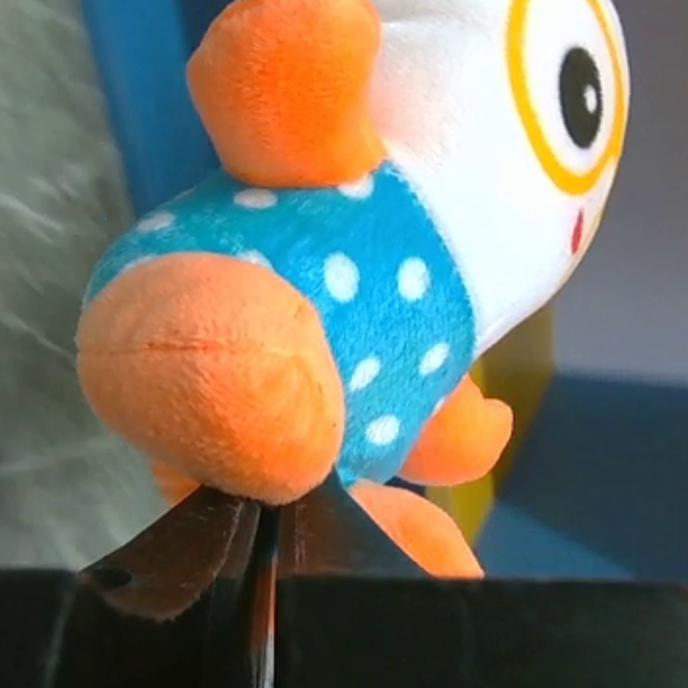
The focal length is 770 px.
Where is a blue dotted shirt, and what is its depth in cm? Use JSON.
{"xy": [360, 247], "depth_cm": 13.5}
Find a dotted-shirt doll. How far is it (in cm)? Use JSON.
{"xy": [412, 102], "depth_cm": 14.4}
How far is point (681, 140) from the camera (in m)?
0.493
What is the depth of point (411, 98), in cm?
14.4
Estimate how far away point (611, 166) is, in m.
0.179
